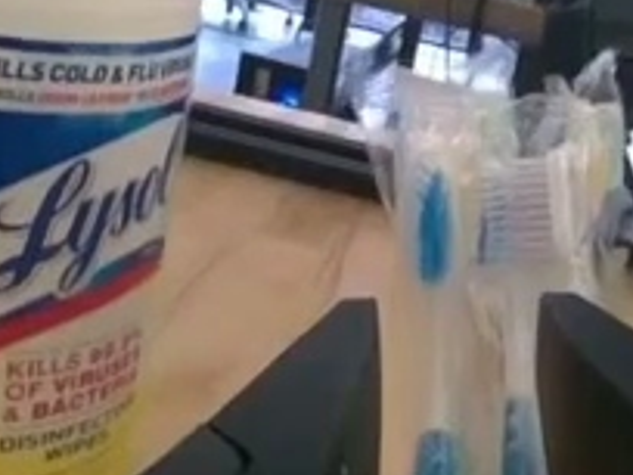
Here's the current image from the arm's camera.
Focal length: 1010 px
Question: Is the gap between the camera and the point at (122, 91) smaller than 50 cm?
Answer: yes

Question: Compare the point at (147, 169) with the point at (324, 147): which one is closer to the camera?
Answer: the point at (147, 169)

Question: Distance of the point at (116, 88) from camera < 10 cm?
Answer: no

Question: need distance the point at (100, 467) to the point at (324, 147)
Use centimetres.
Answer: 47.8 cm

